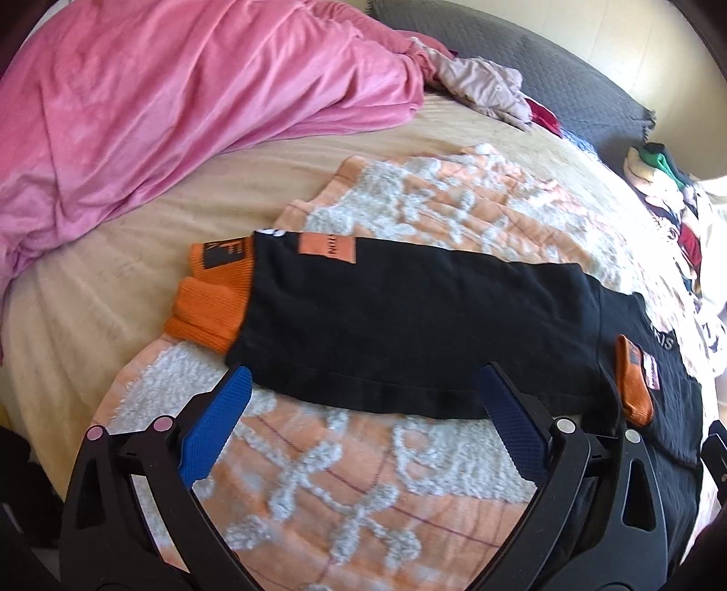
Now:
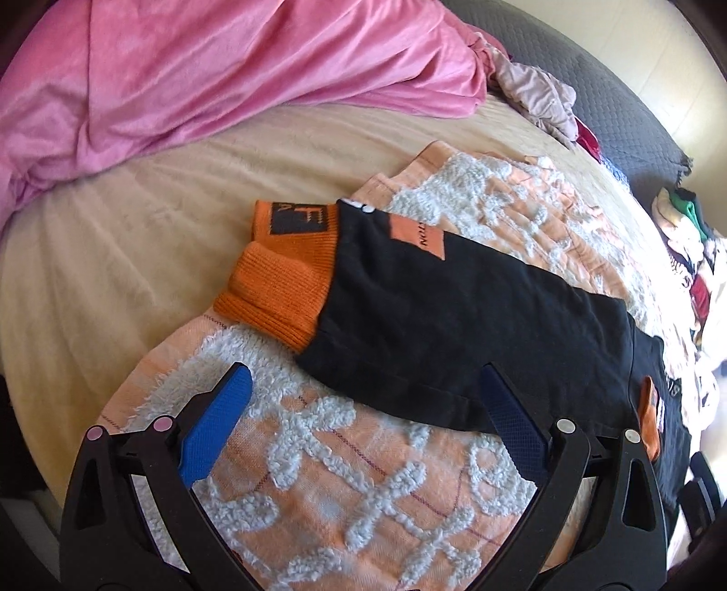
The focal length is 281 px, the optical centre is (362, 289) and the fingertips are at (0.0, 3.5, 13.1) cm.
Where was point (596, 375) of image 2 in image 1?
[547, 345]
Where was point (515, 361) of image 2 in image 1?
[433, 343]
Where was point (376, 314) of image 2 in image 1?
[286, 318]
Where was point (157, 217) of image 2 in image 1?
[124, 269]
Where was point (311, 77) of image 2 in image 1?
[236, 126]
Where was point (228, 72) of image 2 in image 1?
[164, 138]
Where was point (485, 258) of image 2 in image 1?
[398, 253]
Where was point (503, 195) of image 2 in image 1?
[421, 191]
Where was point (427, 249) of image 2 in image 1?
[335, 257]
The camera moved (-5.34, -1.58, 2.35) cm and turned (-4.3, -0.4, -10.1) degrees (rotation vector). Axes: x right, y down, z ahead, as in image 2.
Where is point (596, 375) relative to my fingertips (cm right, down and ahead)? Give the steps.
Match in image 1: (547, 345)
Lens distortion: too large to triangulate
Depth: about 15.8 cm
Right of the camera: about 18.8 cm
Down from the camera: about 6.9 cm
From the fingertips = (right, down, depth) - fingertips = (18.8, 6.9, 15.8) - (0.0, 3.5, 13.1) = (18.8, 3.4, 2.7) cm
Would closing now pinch that exact spot? no
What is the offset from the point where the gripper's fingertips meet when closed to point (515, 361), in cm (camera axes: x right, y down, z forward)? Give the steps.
Match in image 1: (433, 343)
Lens distortion: too large to triangulate
Depth: about 15.0 cm
Right of the camera: about 9.4 cm
Down from the camera: about 4.4 cm
From the fingertips = (right, down, depth) - fingertips = (9.4, 4.4, 15.0) - (0.0, 3.5, 13.1) = (9.4, 0.9, 1.9) cm
Would closing now pinch that exact spot? no
